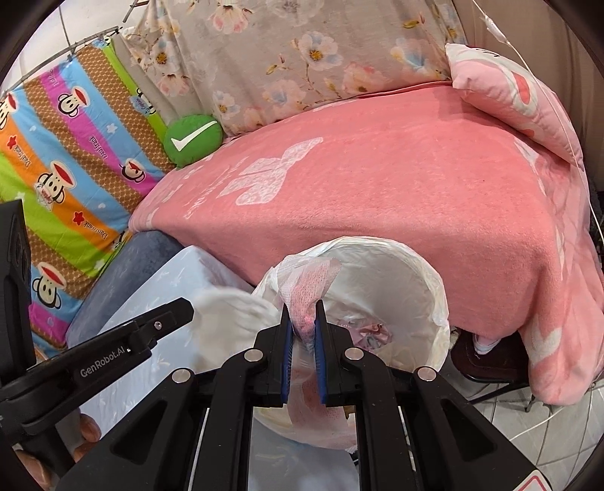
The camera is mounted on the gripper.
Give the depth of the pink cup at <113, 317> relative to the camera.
I can't answer that: there isn't a pink cup in the photo.
Give a pixel on the white plastic liner, and its distance along the optical axis in cm.
<392, 272>, 30.0 centimetres
At what distance from the camera does the green cushion appear?
about 106.6 centimetres
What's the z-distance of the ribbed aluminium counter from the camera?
I don't see the ribbed aluminium counter anywhere in the frame.
